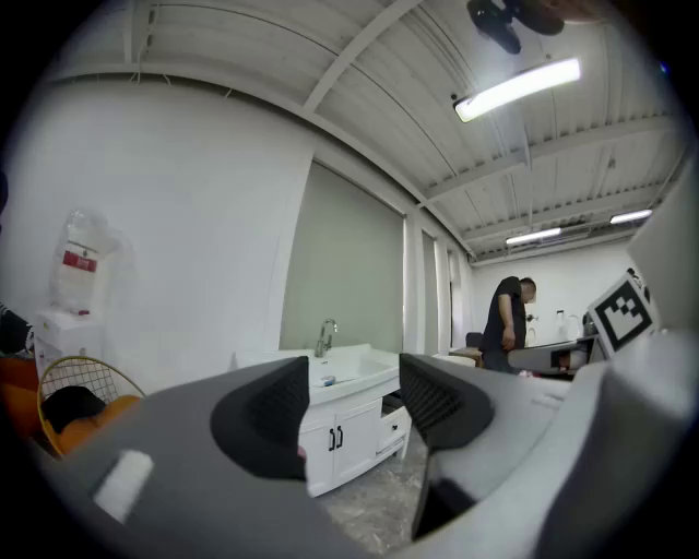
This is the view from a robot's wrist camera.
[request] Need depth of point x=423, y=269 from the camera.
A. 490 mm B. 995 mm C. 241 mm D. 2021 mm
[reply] D.
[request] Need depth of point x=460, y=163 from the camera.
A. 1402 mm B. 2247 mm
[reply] A.
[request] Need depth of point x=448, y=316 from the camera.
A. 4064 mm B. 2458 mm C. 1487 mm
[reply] B.
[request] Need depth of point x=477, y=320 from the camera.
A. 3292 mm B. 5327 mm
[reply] A.
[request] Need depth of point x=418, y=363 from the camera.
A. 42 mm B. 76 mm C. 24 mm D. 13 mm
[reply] B.
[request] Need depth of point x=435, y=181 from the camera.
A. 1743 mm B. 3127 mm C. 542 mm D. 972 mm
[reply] A.
